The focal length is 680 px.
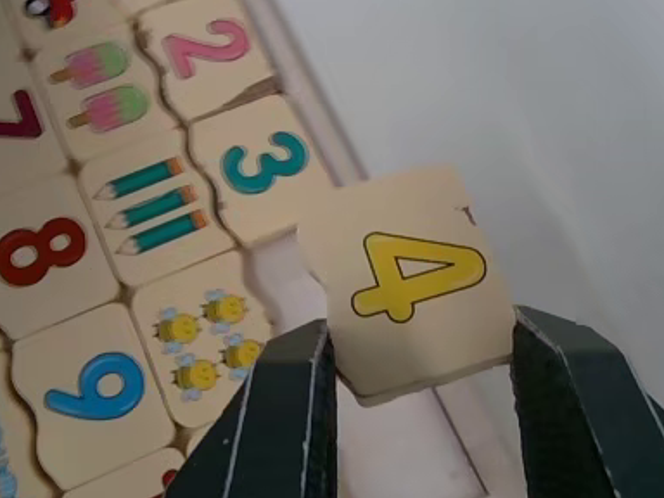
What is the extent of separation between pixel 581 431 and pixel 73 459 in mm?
116

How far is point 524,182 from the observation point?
0.178 meters

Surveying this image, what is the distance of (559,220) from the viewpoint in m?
0.175

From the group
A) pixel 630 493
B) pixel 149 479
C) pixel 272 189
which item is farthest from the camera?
pixel 272 189

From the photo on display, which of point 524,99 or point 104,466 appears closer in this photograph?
point 104,466

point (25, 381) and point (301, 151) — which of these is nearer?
point (25, 381)

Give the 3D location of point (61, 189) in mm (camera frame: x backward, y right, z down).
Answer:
(-168, -66, -14)

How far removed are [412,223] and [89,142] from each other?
0.101 m

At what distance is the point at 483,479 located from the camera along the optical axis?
0.492 ft

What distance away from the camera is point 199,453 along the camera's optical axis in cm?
6.9

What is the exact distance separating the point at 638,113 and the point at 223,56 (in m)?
0.115

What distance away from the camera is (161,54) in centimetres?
18.4

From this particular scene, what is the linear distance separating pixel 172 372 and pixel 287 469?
93 millimetres

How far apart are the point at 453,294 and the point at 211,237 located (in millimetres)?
81

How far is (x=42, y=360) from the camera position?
153 millimetres

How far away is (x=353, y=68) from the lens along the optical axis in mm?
188

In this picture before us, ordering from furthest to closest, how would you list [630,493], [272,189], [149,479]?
[272,189], [149,479], [630,493]

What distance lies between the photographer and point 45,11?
188 mm

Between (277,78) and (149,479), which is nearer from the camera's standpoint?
(149,479)

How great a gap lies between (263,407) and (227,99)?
0.122m

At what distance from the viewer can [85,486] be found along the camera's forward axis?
143mm

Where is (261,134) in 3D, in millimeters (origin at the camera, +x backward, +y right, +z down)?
(-177, -18, -29)

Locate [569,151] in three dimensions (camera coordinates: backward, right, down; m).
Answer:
(-0.182, 0.064, -0.026)
